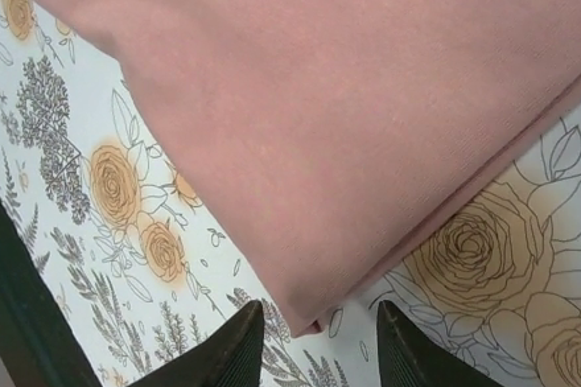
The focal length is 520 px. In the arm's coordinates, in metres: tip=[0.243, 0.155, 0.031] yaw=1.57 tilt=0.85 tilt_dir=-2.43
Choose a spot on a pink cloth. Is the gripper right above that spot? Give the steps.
Pink cloth: pixel (337, 78)
Spot straight below the gripper: (344, 300)
Error right in the picture ≈ 0.000 m
Error up in the picture ≈ 0.064 m
Picture right, in the arm's axes = (cos(yaw), sin(yaw)) = (cos(1.57), sin(1.57)) = (0.001, 1.000)
Picture up, in the arm's axes = (-sin(yaw), cos(yaw)) = (-1.000, 0.001)
Move = error right × picture right + error up × picture up = 0.000 × (0.001, 1.000) + 0.064 × (-1.000, 0.001) = (-0.064, 0.000) m
Target = tip + move = (0.243, 0.155) + (-0.064, 0.000) = (0.179, 0.155) m
Distance to move = √((-0.064)² + 0.000²) = 0.064 m
Lined up (within 0.02 m)? 0.064 ≥ 0.02, so no
